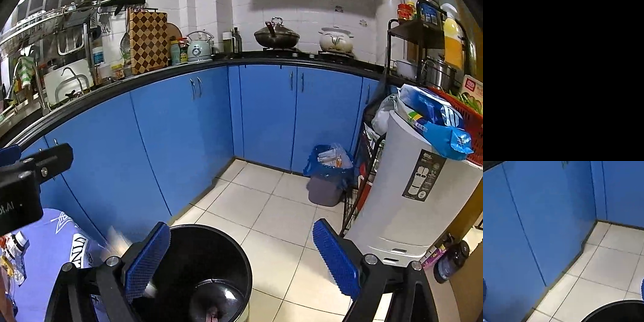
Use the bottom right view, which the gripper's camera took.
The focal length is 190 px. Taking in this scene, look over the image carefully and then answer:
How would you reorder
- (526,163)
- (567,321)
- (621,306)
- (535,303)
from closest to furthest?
(621,306) < (526,163) < (567,321) < (535,303)

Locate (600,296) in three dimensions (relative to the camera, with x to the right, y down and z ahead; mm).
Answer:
(196, 294, 970)

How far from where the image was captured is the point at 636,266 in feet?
3.514

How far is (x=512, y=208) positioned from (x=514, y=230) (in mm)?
89

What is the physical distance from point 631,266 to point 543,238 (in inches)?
22.11

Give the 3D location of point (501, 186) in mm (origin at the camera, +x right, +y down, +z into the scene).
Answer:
(-219, -191, 621)

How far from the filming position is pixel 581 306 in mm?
939

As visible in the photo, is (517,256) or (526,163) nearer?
(526,163)

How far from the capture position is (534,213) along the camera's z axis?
802 millimetres

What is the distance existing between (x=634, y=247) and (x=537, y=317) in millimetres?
753

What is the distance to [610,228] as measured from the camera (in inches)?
55.65

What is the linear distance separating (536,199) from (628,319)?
0.603 m

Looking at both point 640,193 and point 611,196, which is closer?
point 640,193

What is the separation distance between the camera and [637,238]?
4.138 ft

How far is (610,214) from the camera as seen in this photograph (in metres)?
1.370

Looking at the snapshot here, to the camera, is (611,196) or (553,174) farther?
(611,196)

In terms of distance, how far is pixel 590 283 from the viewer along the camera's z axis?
1.053 meters

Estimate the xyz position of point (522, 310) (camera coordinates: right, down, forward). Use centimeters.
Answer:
(-19.9, 34.3, 87.6)

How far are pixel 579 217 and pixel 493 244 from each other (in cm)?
65.2

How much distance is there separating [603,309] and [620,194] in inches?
40.47

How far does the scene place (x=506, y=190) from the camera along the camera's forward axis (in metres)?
0.643

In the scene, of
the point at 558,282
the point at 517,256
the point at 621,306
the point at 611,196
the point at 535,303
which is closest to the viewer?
the point at 621,306

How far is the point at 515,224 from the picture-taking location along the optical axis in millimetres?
721
